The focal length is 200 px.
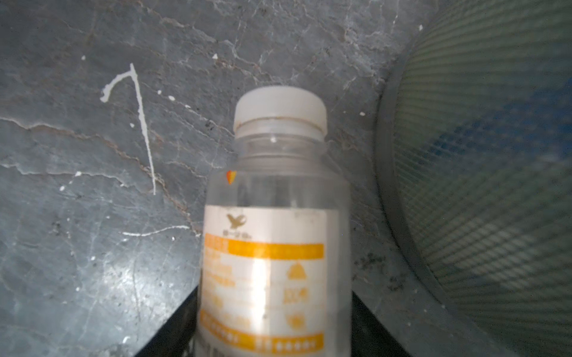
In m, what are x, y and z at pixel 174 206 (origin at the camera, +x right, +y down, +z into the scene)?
(-0.053, 0.014, 0.108)

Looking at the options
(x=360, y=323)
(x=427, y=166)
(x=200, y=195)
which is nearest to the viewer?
(x=360, y=323)

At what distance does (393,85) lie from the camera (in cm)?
12.1

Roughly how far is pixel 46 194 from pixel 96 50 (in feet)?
0.253

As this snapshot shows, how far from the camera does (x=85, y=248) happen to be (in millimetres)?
101

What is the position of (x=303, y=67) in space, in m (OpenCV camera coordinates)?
(0.019, -0.064, 0.125)

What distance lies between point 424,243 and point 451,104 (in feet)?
0.203

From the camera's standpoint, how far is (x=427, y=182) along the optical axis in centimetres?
9.2

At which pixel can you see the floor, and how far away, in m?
[92, 247], 0.102 m

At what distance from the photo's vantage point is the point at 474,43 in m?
0.074

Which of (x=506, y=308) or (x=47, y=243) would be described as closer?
(x=506, y=308)

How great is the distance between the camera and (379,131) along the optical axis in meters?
0.121

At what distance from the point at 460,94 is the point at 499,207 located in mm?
40

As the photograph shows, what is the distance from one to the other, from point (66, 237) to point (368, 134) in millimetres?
175

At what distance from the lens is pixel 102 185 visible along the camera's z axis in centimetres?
10.5

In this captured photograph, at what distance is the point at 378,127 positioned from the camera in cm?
12.3

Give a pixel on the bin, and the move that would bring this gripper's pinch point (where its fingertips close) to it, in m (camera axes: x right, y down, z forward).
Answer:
(480, 185), offset (0.075, -0.048, -0.023)

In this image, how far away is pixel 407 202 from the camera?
4.13 inches

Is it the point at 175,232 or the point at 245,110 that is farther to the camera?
the point at 175,232
